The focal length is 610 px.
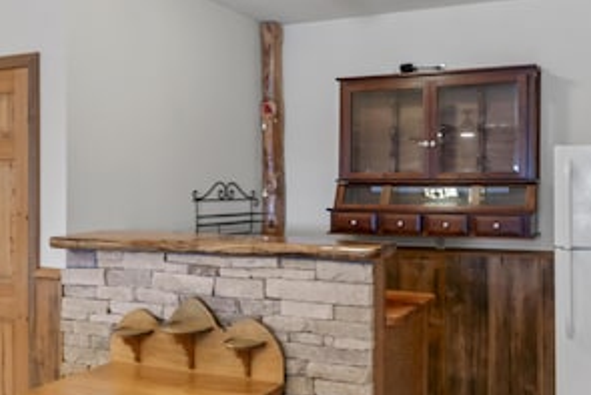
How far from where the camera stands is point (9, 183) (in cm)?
322

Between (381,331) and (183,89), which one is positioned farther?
(183,89)

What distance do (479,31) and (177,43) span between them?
1.88m

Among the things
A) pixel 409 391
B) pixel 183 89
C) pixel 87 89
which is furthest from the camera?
pixel 183 89

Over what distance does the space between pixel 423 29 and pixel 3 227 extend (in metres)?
2.73

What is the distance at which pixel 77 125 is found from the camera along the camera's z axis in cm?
307

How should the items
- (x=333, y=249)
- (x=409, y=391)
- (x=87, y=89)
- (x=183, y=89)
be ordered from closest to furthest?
(x=333, y=249), (x=409, y=391), (x=87, y=89), (x=183, y=89)

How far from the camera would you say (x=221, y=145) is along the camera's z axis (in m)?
4.11

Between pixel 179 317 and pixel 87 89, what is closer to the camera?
pixel 179 317

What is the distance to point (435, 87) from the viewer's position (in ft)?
12.0

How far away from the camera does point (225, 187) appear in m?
4.15

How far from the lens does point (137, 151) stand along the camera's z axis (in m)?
3.42

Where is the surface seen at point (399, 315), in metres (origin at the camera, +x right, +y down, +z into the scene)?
(0.44, 0.49, 2.46)

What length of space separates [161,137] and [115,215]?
1.83ft

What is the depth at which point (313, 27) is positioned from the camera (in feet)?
14.4

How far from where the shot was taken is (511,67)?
11.4 feet

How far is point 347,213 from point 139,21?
1.63 m

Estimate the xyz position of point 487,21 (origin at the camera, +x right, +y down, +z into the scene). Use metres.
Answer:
(1.25, -1.13, 3.81)

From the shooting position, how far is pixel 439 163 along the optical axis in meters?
3.65

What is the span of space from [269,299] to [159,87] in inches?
67.4

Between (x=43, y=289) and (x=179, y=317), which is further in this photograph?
(x=43, y=289)

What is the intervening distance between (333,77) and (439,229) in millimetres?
1397

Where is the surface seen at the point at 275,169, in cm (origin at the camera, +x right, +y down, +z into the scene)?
(-12, -20, 447)
